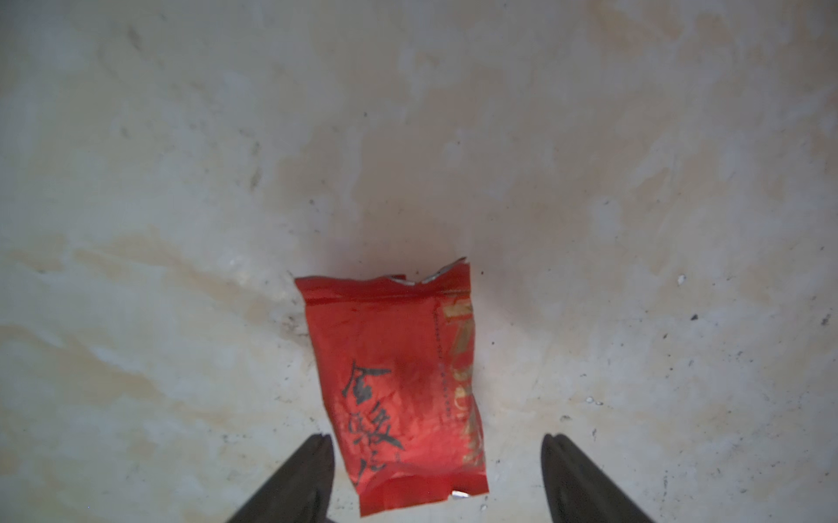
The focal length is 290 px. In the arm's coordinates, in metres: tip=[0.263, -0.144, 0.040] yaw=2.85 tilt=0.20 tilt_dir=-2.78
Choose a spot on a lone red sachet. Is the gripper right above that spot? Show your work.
Lone red sachet: at (399, 385)
Where the gripper would land: (427, 431)
Offset right in the picture: about -0.009 m
Offset up in the picture: about 0.017 m
Picture right, in the arm's axes = (cos(yaw), sin(yaw)) = (cos(2.85), sin(2.85)) = (-0.958, 0.287)
Picture up, in the arm's axes = (-sin(yaw), cos(yaw)) = (-0.287, -0.958)
Move = offset right * picture right + offset up * picture up = -0.009 * (-0.958, 0.287) + 0.017 * (-0.287, -0.958) = (0.004, -0.019) m
Goal = tip + move = (0.263, -0.144) + (0.004, -0.019) = (0.267, -0.163) m
Length of the move = sqrt(0.004^2 + (-0.019)^2) = 0.019 m
Lined up (within 0.02 m)? 0.019 < 0.02, so yes
